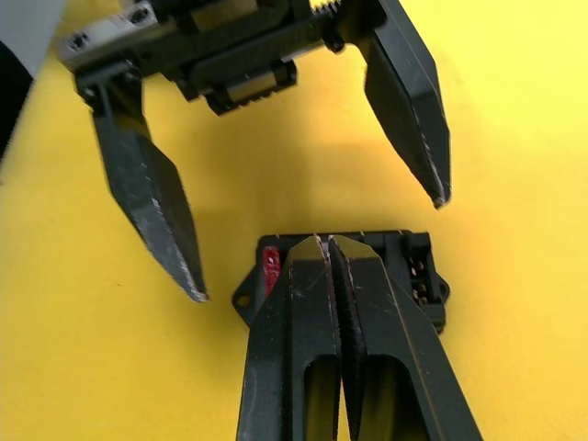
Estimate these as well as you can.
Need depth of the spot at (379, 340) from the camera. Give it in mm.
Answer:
roughly 61 millimetres
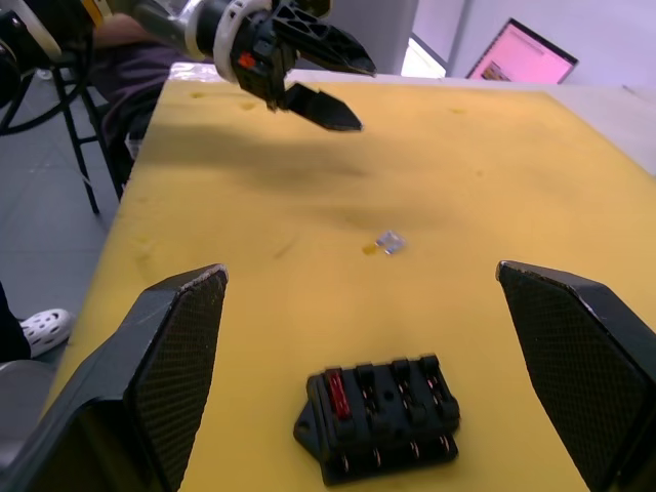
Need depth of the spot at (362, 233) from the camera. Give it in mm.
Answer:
roughly 300 millimetres
